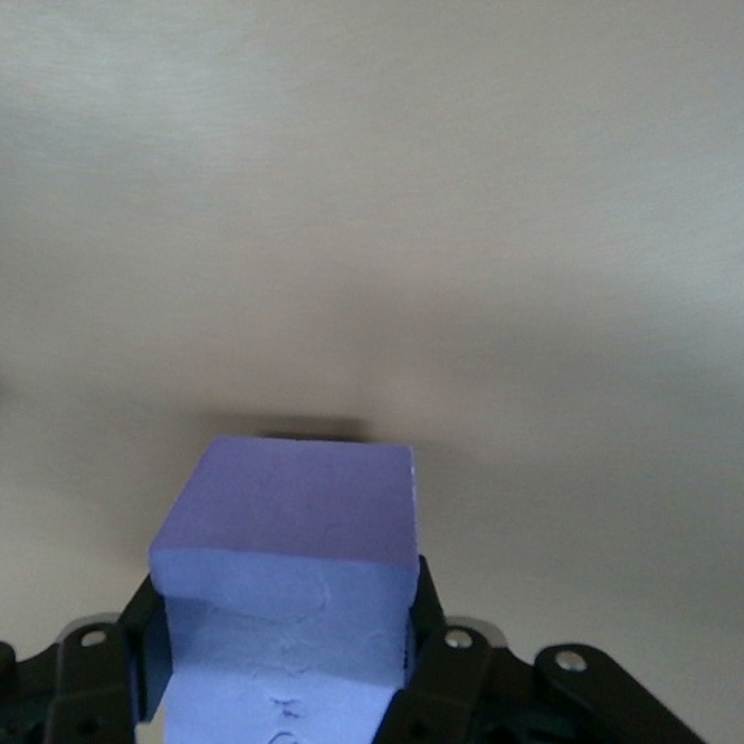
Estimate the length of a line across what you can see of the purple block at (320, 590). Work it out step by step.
Real size ≈ 5.7 cm
Opposite edges: (158, 590), (414, 590)
Apparent size = 414 − 158 = 256 px
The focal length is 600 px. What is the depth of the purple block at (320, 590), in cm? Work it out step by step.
Depth = focal length × real size / apparent size = 600 × 5.7 / 256 = 13.4 cm
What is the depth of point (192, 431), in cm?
20.4
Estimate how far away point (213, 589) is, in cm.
13.0
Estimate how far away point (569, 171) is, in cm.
17.3
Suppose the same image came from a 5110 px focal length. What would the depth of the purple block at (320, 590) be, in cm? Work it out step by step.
Depth = focal length × real size / apparent size = 5110 × 5.7 / 256 = 113.8 cm
